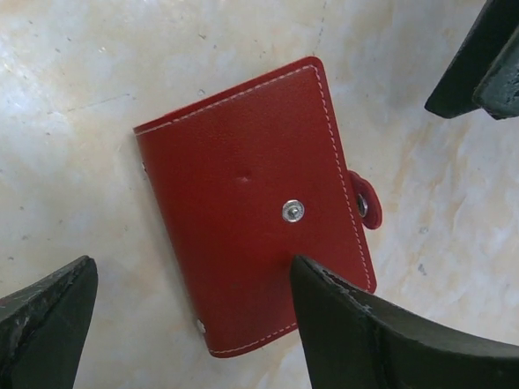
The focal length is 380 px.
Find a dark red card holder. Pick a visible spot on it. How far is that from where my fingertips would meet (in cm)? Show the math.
Where the fingertips would meet: pixel (192, 267), depth ≈ 14.9 cm
Dark red card holder: pixel (263, 200), depth ≈ 14.5 cm
Forward = object depth - fingertip depth = 14.5 - 14.9 = -0.4 cm
Right of the fingertips ≈ 2.7 cm
Down from the fingertips ≈ -2.6 cm
Total distance = √(forward² + right² + down²) = √((-0.4)² + 2.7² + (-2.6)²) = 3.8 cm
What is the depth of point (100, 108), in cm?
14.7
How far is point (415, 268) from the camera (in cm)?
23.5
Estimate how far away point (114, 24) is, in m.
0.145
